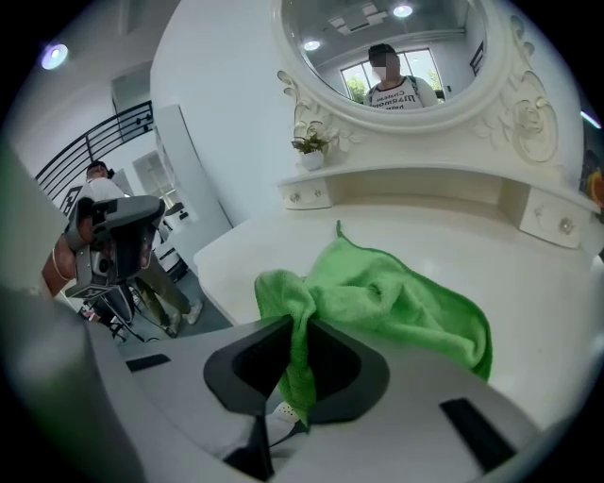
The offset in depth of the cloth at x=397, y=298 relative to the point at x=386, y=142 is -0.138 metres.
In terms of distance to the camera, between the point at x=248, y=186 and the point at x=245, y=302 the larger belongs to the point at x=248, y=186.
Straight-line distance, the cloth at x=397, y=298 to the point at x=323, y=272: 0.079 metres.
